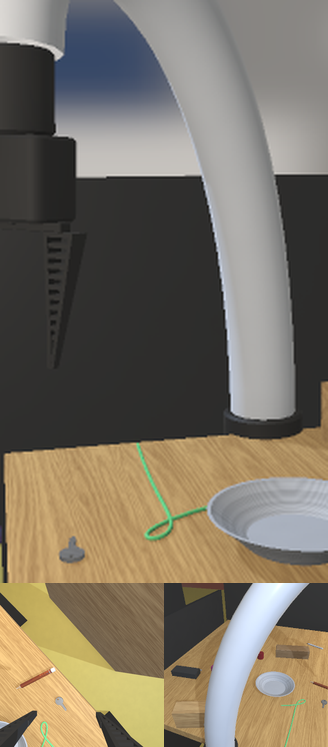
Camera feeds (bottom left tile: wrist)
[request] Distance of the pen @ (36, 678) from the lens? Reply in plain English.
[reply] The estimated depth of the pen @ (36, 678) from the camera is 27.1 cm.
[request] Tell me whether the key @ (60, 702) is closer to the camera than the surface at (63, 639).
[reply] yes
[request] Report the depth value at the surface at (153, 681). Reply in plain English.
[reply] The distance between the camera and the surface at (153, 681) comes out to 112.4 cm.
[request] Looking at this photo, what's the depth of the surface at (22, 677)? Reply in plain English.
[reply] From where the picture was taken, the surface at (22, 677) is about 27.7 cm away.
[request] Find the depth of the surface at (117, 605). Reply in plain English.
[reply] The surface at (117, 605) has a depth from the camera of 42.1 cm.
